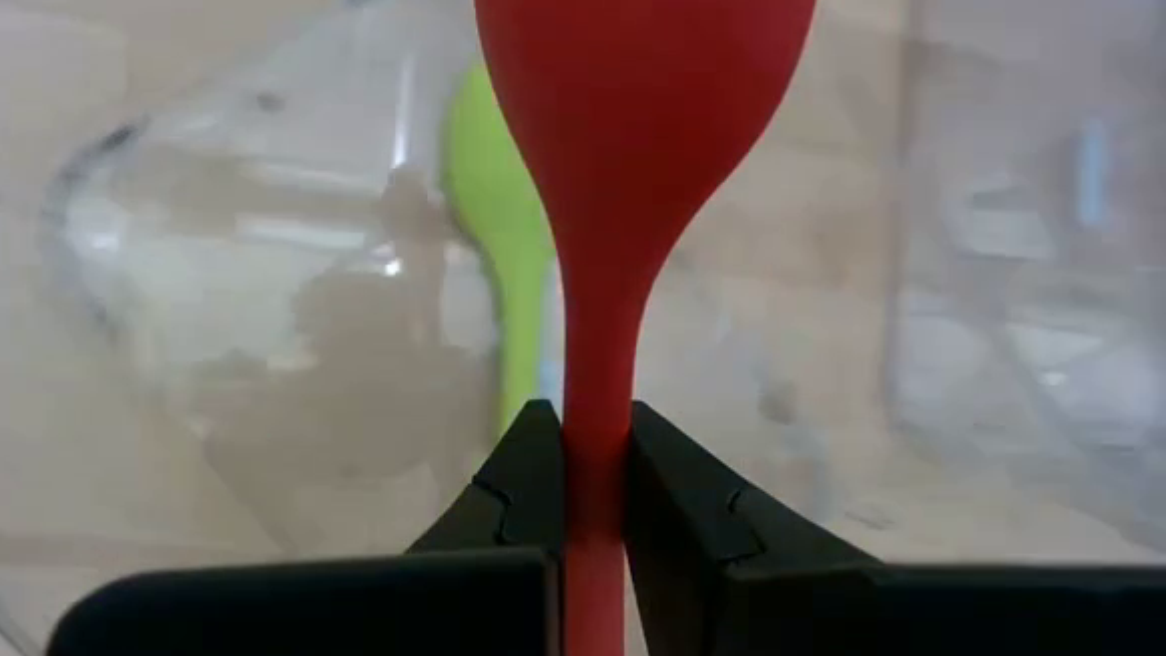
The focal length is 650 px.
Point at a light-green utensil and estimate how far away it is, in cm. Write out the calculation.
Location: (490, 187)
Endpoints: (466, 74), (537, 383)
Size in pixels = √((537 - 466)² + (383 - 74)²) = 317 px
Physical size ≈ 9.3 cm
Distance from the camera = focal length × physical size / size in pixels = 650 × 9.3 / 317 = 19.1 cm
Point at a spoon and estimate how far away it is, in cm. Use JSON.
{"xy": [641, 35], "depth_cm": 7.5}
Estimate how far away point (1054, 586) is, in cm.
3.4
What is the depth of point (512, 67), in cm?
8.3
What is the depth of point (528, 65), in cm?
8.1
